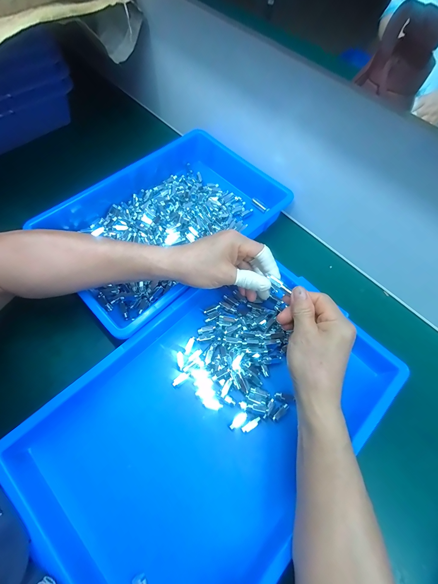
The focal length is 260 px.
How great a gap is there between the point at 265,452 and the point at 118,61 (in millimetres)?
690

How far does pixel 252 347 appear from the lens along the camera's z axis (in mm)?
369

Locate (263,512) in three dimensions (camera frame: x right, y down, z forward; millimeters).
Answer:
(51, 256, 301)

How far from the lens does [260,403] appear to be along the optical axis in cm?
34.1

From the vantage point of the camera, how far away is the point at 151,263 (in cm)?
30.6

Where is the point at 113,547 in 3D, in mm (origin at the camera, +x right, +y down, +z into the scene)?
(-121, 292, 297)

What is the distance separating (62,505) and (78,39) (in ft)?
2.45

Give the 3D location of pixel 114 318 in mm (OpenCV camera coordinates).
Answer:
(-158, 40, 391)

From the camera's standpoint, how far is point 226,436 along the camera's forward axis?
331 millimetres

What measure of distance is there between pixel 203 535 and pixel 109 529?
0.11 metres

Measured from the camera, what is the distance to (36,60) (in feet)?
1.50

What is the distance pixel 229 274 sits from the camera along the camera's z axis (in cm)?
31.1

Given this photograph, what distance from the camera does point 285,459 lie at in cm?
32.2

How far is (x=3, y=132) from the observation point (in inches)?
19.44

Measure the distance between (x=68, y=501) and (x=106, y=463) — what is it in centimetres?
5.2

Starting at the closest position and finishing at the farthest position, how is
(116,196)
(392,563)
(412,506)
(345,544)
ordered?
(345,544) < (392,563) < (412,506) < (116,196)

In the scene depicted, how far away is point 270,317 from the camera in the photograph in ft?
1.28

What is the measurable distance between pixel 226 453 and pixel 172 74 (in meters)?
0.68

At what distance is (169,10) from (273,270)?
0.49 meters

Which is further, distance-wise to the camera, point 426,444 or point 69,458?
point 426,444

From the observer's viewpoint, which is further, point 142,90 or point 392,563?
point 142,90

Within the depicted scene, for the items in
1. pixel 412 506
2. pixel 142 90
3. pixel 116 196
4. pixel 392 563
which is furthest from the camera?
pixel 142 90
